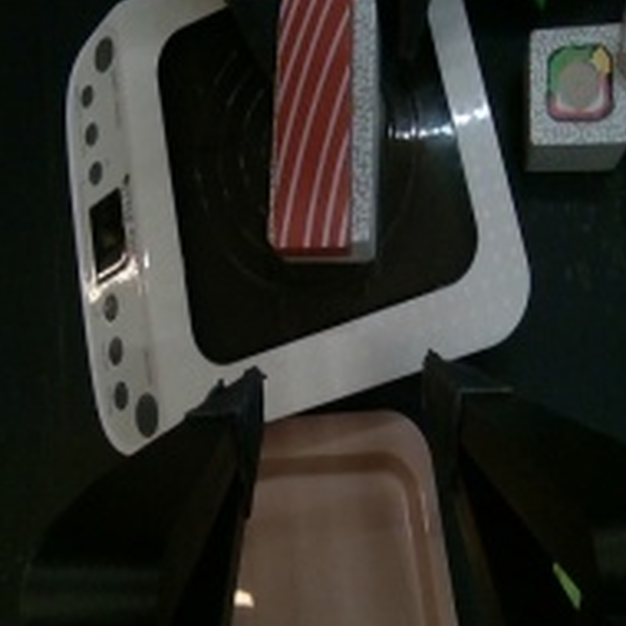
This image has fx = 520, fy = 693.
Please tell me the depth of the scale at <143, 235> as seen from the camera. A rough figure will do. 22 cm.
How far is the pink tray at <344, 597> to the scale at <143, 235>? A rough figure will do. 14 cm.
Need depth of the pink tray at <344, 597> from the camera. A rough figure will do. 21 cm.
Give an estimate of the distance between the point at <578, 331> and the point at <31, 143>. A rough figure will do. 27 cm.
